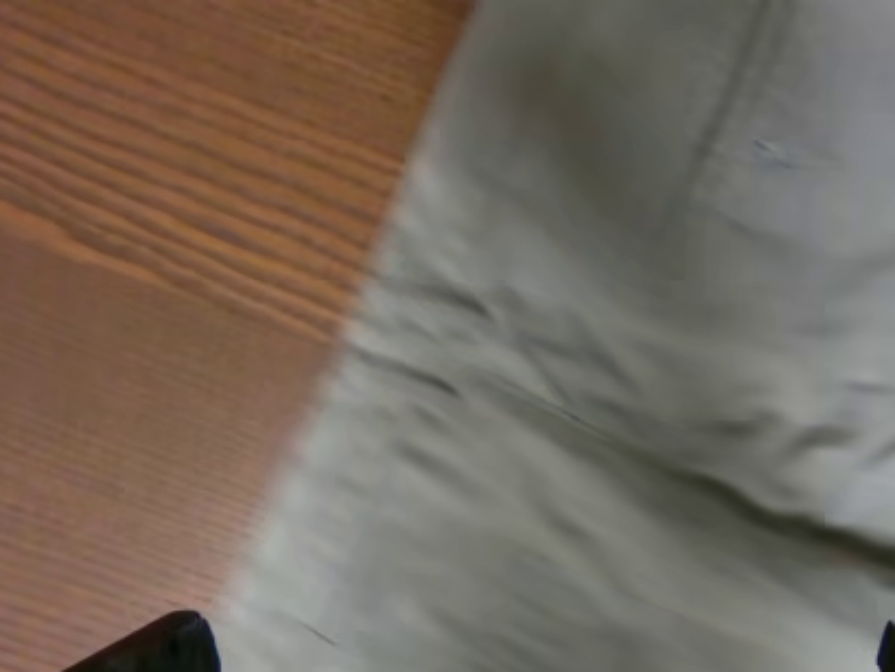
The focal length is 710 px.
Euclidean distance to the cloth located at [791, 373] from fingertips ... 0.242 m
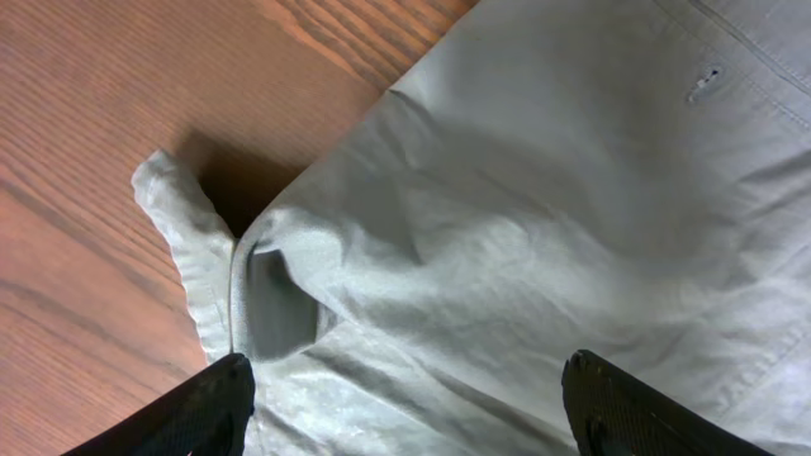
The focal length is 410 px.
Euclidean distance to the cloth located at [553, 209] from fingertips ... 0.176 m
